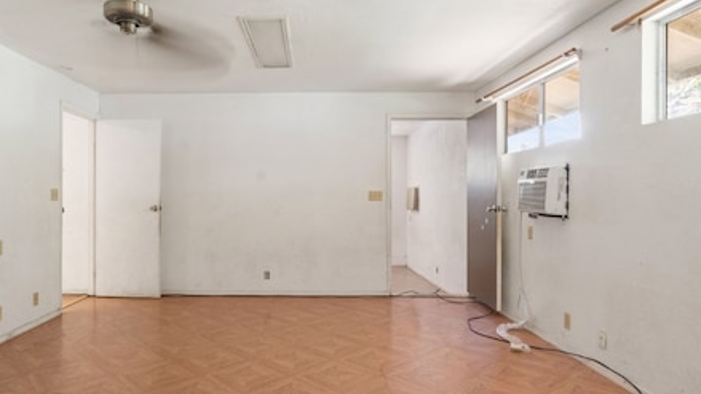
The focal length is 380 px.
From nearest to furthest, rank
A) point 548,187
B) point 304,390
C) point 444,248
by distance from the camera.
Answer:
1. point 304,390
2. point 548,187
3. point 444,248

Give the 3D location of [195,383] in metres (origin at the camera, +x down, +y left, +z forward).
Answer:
(1.18, 0.99, 2.33)

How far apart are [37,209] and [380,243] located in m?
3.54

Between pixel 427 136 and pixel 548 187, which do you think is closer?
pixel 548 187

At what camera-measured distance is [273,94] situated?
454 cm

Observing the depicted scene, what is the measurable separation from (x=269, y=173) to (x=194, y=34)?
78.9 inches

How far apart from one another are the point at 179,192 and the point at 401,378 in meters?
3.29

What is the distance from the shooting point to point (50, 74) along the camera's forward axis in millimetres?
3359

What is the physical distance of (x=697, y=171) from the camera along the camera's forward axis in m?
2.12

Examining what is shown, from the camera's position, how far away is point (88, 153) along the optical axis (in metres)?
4.19

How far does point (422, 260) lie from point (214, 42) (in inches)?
175

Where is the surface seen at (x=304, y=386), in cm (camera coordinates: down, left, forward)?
(118, 31, 238)

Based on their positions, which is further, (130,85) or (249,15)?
(130,85)

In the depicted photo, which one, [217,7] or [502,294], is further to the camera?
[502,294]

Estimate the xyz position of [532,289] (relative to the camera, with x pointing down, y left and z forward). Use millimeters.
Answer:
(796, -1529, 3544)

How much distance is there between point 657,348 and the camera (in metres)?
2.37

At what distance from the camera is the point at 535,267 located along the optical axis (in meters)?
3.49

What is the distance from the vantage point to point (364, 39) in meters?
3.04

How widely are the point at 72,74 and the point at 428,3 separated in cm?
345

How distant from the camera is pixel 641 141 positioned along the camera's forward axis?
245 centimetres

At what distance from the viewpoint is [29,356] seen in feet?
8.46

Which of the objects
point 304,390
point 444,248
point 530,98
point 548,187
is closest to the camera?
point 304,390

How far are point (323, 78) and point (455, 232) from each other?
8.19 feet
